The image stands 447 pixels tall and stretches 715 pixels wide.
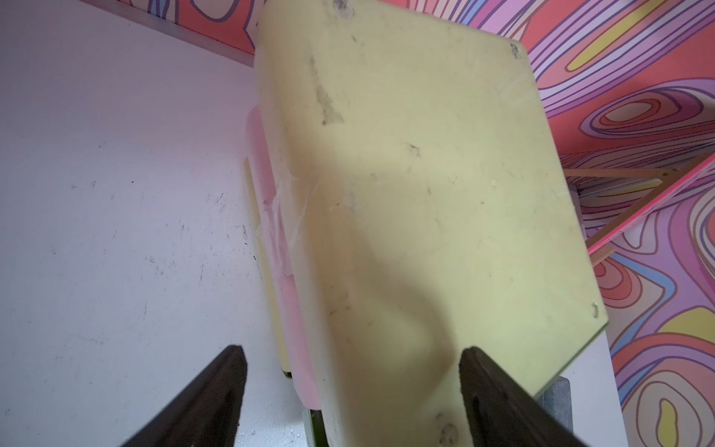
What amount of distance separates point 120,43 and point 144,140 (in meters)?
0.11

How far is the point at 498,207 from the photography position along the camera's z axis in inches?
5.29

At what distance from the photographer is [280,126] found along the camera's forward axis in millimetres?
101

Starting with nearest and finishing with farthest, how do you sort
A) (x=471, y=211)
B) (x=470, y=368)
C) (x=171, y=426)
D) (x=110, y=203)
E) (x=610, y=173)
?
(x=171, y=426) < (x=470, y=368) < (x=471, y=211) < (x=110, y=203) < (x=610, y=173)

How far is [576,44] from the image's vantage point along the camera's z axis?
34.4cm

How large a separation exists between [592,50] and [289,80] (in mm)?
471

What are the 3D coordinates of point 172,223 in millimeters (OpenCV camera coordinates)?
(-191, 3, 259)

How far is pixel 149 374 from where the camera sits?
0.23 meters

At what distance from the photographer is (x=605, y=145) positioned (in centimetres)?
54.9

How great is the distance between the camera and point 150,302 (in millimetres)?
237

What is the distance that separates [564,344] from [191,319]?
30.2 cm

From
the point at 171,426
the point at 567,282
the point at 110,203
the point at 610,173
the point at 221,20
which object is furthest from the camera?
the point at 610,173

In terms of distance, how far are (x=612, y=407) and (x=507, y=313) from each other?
2.332ft

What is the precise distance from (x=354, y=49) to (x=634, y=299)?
0.88m

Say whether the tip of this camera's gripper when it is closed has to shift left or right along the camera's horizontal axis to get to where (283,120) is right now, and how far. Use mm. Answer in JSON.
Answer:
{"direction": "left", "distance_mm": 30}

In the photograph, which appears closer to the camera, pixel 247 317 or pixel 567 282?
pixel 567 282

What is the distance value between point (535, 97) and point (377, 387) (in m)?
0.20

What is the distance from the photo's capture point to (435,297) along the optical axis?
103mm

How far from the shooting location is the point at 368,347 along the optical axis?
0.284 feet

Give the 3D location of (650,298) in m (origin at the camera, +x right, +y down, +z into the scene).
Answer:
(0.690, 0.173, 0.587)

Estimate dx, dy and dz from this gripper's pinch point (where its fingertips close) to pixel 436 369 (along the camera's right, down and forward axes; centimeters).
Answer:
(3.0, 0.3, 0.1)

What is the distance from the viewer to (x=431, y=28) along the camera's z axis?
0.14m

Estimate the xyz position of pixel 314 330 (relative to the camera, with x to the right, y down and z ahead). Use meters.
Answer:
(-0.016, 0.039, 0.094)

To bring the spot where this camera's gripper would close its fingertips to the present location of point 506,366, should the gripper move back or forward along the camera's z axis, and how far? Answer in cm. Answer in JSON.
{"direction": "forward", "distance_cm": 1.8}

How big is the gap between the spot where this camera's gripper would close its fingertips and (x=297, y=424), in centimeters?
24.1

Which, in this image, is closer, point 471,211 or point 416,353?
point 416,353

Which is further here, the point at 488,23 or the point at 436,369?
the point at 488,23
